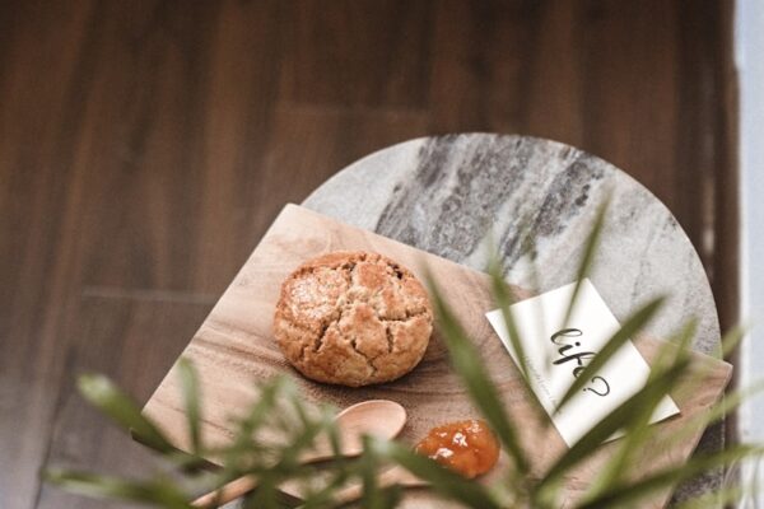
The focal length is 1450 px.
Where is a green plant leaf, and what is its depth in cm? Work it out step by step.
Location: (476, 378)
Endpoints: (428, 274), (525, 472)
Size in pixels = √((525 - 428)² + (472 - 274)²) = 220 px
Actual size ≈ 9.9 cm
Depth = focal length × actual size / size in pixels = 1450 × 9.9 / 220 = 65.2 cm
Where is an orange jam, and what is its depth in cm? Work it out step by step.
Location: (462, 447)
Endpoints: (417, 444), (498, 452)
Size in pixels = √((498 - 417)² + (452 - 444)²) = 81 px
Actual size ≈ 5.1 cm
Depth = focal length × actual size / size in pixels = 1450 × 5.1 / 81 = 91.3 cm
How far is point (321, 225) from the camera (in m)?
1.019
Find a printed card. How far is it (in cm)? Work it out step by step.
Location: (574, 355)
Endpoints: (526, 302), (651, 421)
Size in pixels = √((651 - 526)² + (421 - 302)²) = 173 px
Actual size ≈ 11.3 cm
Depth = focal length × actual size / size in pixels = 1450 × 11.3 / 173 = 94.7 cm
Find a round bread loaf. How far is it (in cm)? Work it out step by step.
Location: (353, 318)
Endpoints: (275, 314), (432, 323)
Size in pixels = √((432 - 275)² + (323 - 314)²) = 157 px
Actual size ≈ 10.2 cm
Depth = focal length × actual size / size in pixels = 1450 × 10.2 / 157 = 94.2 cm
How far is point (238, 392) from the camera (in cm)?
94.6
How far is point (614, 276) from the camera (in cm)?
100.5
